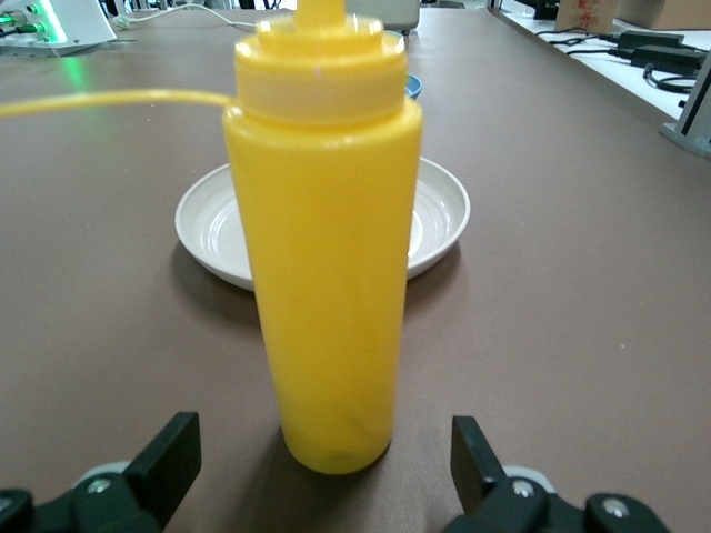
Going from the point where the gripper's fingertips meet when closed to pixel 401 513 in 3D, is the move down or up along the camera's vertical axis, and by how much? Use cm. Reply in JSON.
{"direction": "down", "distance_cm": 3.0}

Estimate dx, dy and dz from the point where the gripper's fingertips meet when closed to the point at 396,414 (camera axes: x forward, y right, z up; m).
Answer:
(0.026, 0.027, -0.005)

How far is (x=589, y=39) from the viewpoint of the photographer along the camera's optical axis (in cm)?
93.2

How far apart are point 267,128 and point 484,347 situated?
0.173 m

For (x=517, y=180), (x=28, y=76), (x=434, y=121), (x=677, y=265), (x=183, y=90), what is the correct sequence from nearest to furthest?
(x=677, y=265) < (x=517, y=180) < (x=434, y=121) < (x=183, y=90) < (x=28, y=76)

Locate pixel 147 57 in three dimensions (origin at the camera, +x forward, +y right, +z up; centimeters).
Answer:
(81.7, -40.5, 40.5)

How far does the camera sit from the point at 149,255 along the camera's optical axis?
0.949ft

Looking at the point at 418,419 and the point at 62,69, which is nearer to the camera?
the point at 418,419

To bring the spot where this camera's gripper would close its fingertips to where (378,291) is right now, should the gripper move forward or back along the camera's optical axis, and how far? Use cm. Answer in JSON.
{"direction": "back", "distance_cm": 4.9}

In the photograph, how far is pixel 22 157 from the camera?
1.410 ft

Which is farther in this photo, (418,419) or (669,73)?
(669,73)

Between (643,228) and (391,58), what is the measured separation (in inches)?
12.06

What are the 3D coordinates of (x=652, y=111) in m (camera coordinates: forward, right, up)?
(0.536, 0.370, 0.198)

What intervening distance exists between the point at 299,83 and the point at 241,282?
164 mm

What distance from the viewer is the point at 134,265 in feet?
0.919

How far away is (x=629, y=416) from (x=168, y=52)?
37.79 inches

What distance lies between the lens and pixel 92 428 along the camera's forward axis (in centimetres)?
18.5

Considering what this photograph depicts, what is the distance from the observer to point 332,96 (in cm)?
8.2

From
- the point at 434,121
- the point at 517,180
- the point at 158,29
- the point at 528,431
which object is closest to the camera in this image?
the point at 528,431

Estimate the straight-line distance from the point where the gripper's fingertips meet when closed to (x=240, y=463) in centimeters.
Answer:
4.2

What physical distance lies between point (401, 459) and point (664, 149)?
0.446 metres

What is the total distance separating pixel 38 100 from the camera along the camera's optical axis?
58.7cm

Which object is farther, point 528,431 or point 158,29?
point 158,29

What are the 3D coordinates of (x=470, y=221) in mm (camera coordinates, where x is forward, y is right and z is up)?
(323, 84, 35)

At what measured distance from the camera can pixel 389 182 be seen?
0.096 m

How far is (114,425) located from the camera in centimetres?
18.6

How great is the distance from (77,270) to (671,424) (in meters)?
0.338
